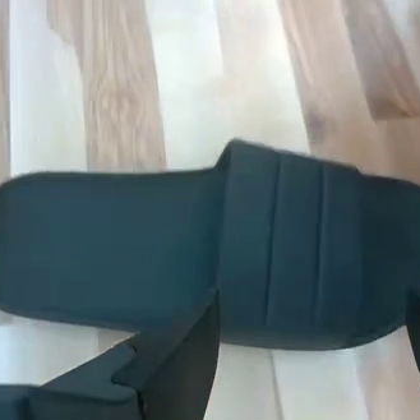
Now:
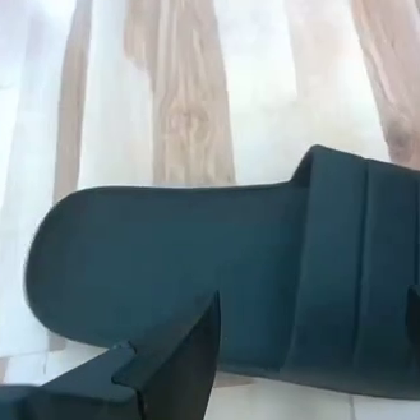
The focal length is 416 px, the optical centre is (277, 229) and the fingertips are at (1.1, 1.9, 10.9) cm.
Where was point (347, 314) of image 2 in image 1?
[260, 285]
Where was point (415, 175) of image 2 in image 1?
[320, 164]
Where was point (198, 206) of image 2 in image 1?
[127, 191]
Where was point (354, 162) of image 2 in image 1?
[267, 155]
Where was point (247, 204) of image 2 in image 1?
[172, 190]
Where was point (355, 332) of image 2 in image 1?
[267, 299]
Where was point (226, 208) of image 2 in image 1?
[153, 194]
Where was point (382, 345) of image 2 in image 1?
[290, 308]
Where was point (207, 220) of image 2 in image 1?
[139, 203]
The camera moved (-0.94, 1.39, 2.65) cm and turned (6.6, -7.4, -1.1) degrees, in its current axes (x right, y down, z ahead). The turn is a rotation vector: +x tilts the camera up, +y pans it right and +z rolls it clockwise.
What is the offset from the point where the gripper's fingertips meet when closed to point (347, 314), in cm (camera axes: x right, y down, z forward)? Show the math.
In image 1: (260, 285)
Lens distortion: small
With the camera's turn undone = (260, 285) rotated by (-6.6, 7.4, 1.1) degrees = (313, 335)
Parallax in x = 313 − 347 = -34 px
Pixels from centre = 313 − 277 = 36 px
Depth = (focal length × move right − pixels from centre × move ahead) / parallax = (416 × (-0.94) − 36 × 2.65) / (-34) = (-391.04 − 95.4) / (-34) = -486.44 / (-34) = 14.3 cm
Right of the camera = (x − centre x) × depth / focal length = (347 − 277) × 14.3 / 416 = 2.4 cm
Down from the camera = (y − centre y) × depth / focal length = (314 − 229) × 14.3 / 416 = 2.9 cm
From the fingertips = (right, down, depth) − fingertips = (2.4, 2.9, 14.3) − (1.1, 1.9, 10.9) = (1.3, 1.0, 3.4) cm
Between the fingers? no
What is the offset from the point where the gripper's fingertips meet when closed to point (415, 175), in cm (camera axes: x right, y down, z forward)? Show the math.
In image 1: (320, 164)
Lens distortion: small
With the camera's turn undone = (320, 164) rotated by (-6.6, 7.4, 1.1) degrees = (375, 213)
Parallax in x = 375 − 415 = -40 px
Pixels from centre = 375 − 277 = 98 px
Depth = (focal length × move right − pixels from centre × move ahead) / parallax = (416 × (-0.94) − 98 × 2.65) / (-40) = (-391.04 − 259.7) / (-40) = -650.74 / (-40) = 16.3 cm
Right of the camera = (x − centre x) × depth / focal length = (415 − 277) × 16.3 / 416 = 5.4 cm
Down from the camera = (y − centre y) × depth / focal length = (175 − 229) × 16.3 / 416 = -2.1 cm
From the fingertips = (right, down, depth) − fingertips = (5.4, -2.1, 16.3) − (1.1, 1.9, 10.9) = (4.3, -4.0, 5.4) cm
Between the fingers? no
